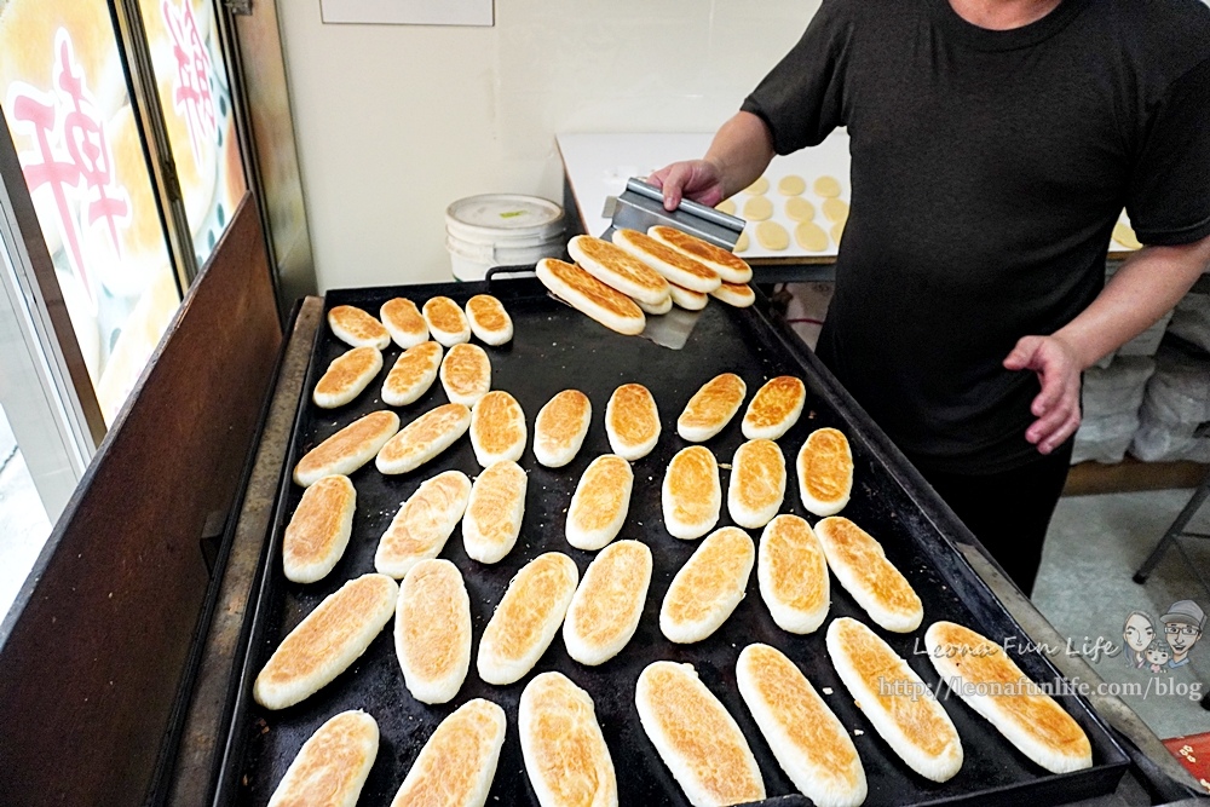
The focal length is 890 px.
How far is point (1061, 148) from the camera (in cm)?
94.1
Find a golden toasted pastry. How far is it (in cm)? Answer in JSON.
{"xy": [1008, 697], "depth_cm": 72.4}
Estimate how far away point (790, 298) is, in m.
2.165
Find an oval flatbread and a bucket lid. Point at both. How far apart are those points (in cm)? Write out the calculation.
Oval flatbread: pixel (891, 707), depth: about 72.2 cm
Bucket lid: pixel (505, 215), depth: about 181.9 cm
Offset in the image plane: about 76.8 cm
Depth offset = 181.9 - 72.2 = 109.7 cm
Straight-line distance = sqrt(offset in the image plane^2 + depth offset^2) = sqrt(76.8^2 + 109.7^2) = 133.9 cm
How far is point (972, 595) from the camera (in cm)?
81.0
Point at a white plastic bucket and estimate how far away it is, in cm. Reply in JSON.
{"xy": [501, 232], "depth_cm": 173.0}
